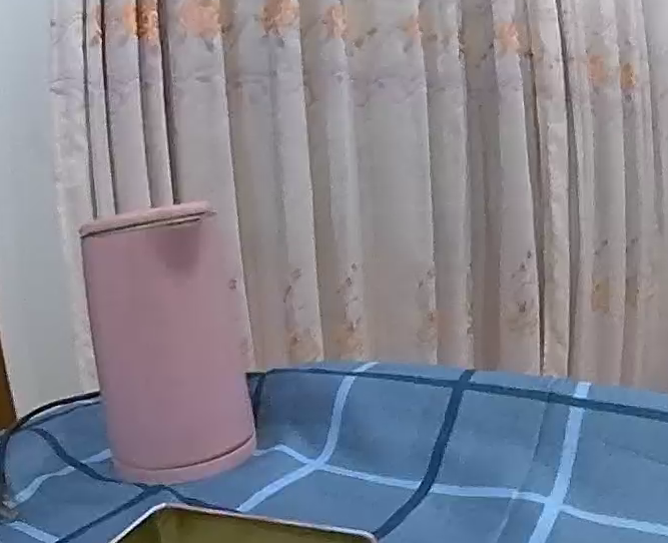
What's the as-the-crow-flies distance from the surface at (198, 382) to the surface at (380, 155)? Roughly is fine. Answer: 38 inches
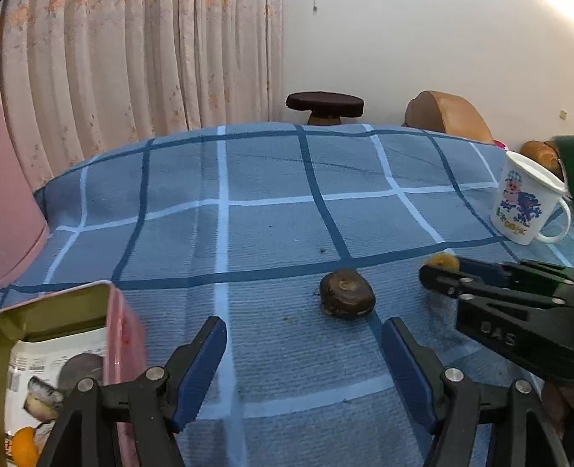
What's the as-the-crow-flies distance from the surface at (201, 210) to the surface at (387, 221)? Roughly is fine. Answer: 8 inches
